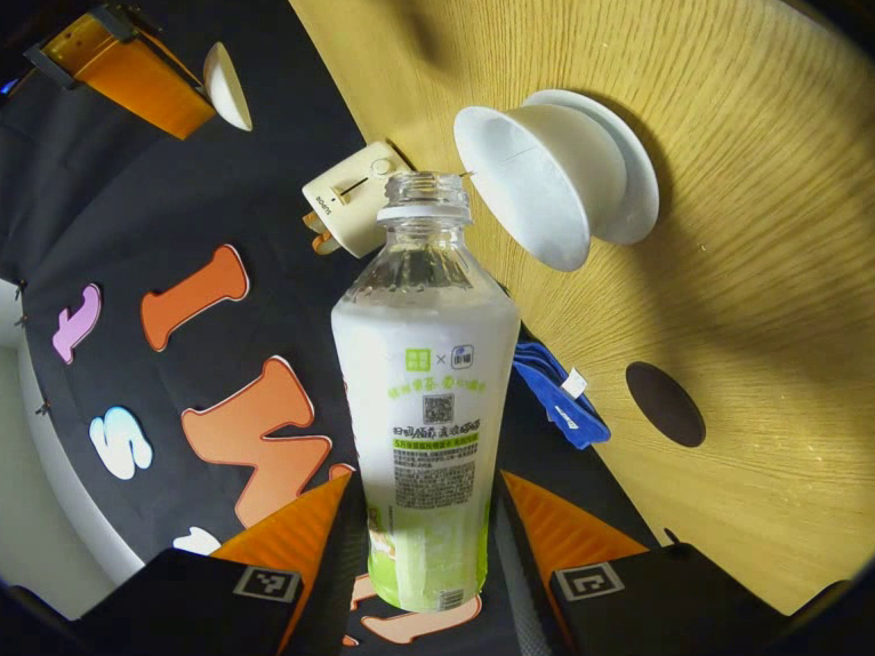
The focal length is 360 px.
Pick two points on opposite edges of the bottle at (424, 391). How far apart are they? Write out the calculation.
Actual size ≈ 4.6 cm
Edges: (349, 403), (508, 379)
Size in the image = √((508 - 349)² + (403 - 379)²) = 161 px
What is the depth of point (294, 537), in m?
0.086
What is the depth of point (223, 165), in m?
0.545
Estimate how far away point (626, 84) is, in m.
0.084
